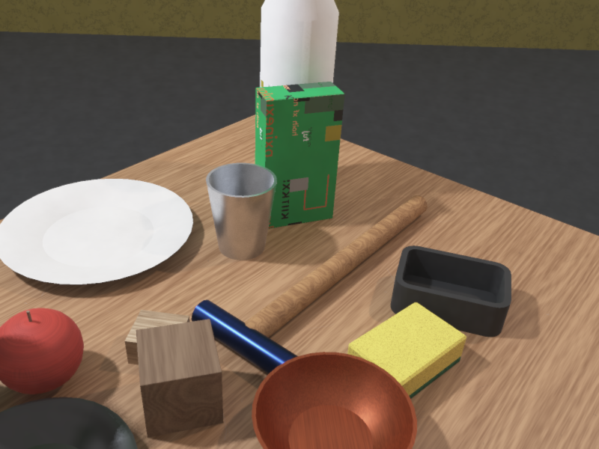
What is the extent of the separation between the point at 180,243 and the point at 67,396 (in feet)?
0.686

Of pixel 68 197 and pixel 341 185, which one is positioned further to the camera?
pixel 341 185

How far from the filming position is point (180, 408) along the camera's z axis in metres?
0.456

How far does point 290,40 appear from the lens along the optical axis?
2.130 ft

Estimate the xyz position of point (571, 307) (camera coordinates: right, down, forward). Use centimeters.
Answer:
(28.5, 8.7, 62.3)

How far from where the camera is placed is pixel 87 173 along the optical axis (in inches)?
91.79

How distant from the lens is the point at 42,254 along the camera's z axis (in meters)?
0.642

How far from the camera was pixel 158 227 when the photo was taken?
27.35 inches

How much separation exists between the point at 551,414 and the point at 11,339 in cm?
44.5

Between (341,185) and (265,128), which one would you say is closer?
(265,128)

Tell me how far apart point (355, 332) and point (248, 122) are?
50.1cm

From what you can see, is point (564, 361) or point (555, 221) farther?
point (555, 221)

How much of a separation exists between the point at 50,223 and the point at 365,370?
41.8 centimetres

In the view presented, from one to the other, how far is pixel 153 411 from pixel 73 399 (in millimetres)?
69

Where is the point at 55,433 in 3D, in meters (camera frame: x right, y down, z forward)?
(-0.187, 0.160, 0.454)

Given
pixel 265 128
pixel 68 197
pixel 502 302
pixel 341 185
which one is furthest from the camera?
pixel 341 185

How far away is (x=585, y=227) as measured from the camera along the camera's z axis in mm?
2188

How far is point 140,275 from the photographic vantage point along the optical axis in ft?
2.065

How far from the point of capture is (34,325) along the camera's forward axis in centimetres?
46.9

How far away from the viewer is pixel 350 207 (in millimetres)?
766

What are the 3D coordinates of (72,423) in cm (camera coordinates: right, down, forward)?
(-17.5, 15.4, 45.8)

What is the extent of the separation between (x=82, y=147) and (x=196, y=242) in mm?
2026

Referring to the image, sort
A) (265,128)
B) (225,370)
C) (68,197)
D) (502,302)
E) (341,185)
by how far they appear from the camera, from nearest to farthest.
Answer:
(225,370) < (502,302) < (265,128) < (68,197) < (341,185)
